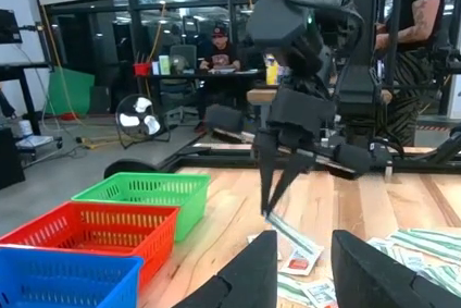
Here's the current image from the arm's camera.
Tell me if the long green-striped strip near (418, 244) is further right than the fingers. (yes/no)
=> yes
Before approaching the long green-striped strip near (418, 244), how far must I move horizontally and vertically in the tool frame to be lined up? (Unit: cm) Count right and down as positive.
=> [16.3, 15.4]
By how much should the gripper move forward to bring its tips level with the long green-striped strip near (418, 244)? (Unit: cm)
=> 28.0
